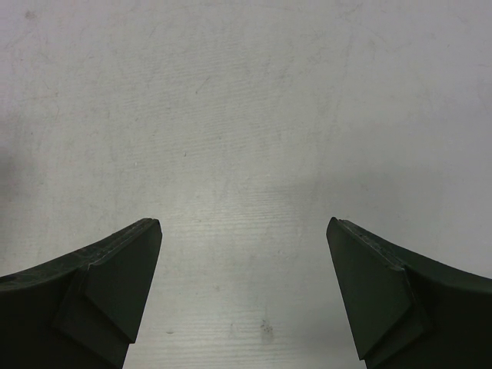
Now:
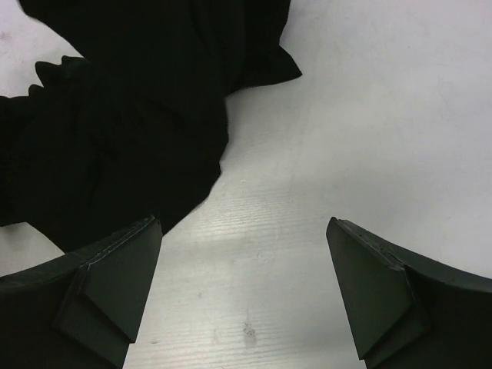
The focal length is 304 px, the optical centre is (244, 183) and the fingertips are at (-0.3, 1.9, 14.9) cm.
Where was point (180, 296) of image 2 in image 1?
[197, 288]
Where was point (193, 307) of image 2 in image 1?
[210, 300]
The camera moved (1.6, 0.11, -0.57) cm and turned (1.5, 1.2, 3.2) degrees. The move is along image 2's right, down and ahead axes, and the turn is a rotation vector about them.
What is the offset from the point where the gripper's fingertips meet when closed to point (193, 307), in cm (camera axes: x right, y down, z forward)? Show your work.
Match in image 1: (210, 300)
Lens distortion: small
Corrected for the turn = (210, 300) rotated by (-1.5, -1.2, -3.2) degrees = (210, 311)
Parallax in x = 210 − 193 = 17 px
Pixels from centre = 210 − 244 = -34 px
Depth = (focal length × move right − pixels from centre × move ahead) ÷ parallax = (304 × 1.6 − (-34) × (-0.57)) ÷ 17 = (486.4 − 19.38) ÷ 17 = 467.02 ÷ 17 = 27.5 cm
Right of the camera = (x − centre x) × depth ÷ focal length = (193 − 244) × 27.5 ÷ 304 = -4.6 cm
Down from the camera = (y − centre y) × depth ÷ focal length = (307 − 183) × 27.5 ÷ 304 = 11.2 cm
Offset = (right, down, depth) − fingertips = (-4.6, 11.2, 27.5) − (-0.3, 1.9, 14.9) = (-4.3, 9.3, 12.6) cm
Between the fingers? no
